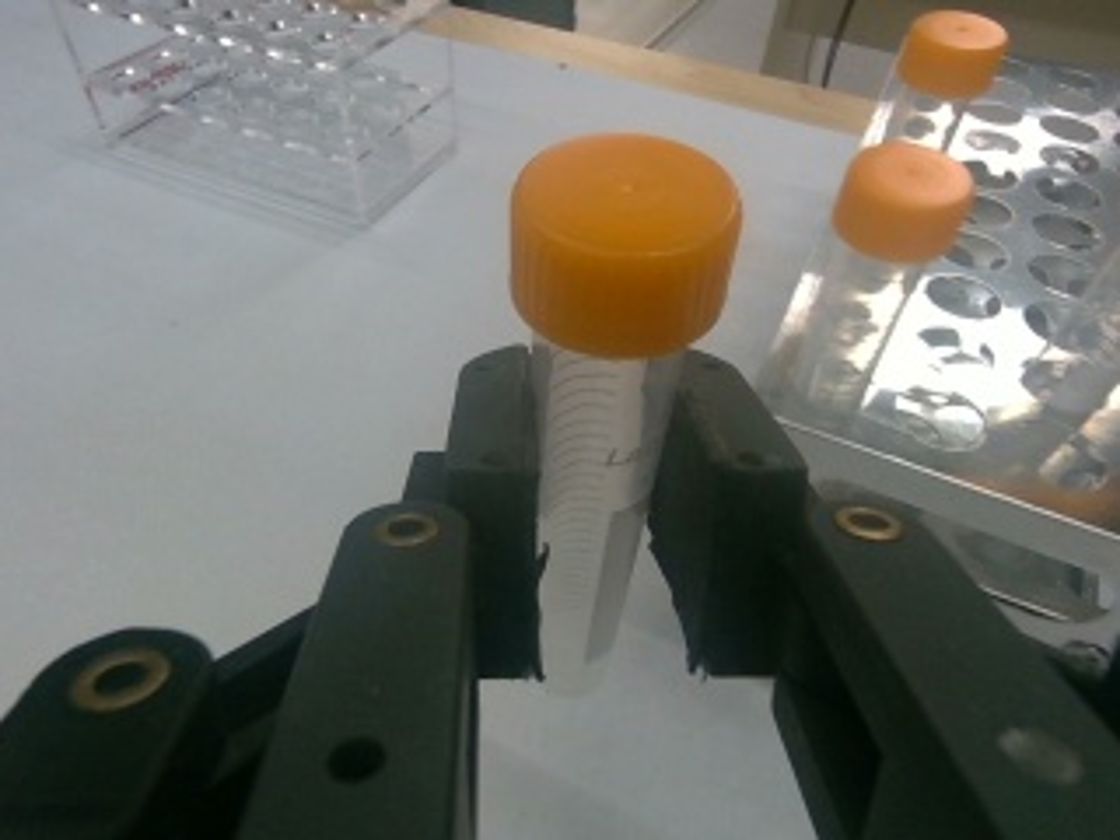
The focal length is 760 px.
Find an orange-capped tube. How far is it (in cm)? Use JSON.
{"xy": [953, 47], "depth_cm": 16.5}
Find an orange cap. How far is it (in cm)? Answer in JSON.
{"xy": [901, 204], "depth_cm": 12.3}
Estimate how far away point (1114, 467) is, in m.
0.155
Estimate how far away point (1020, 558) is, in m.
0.165
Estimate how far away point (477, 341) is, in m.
0.284
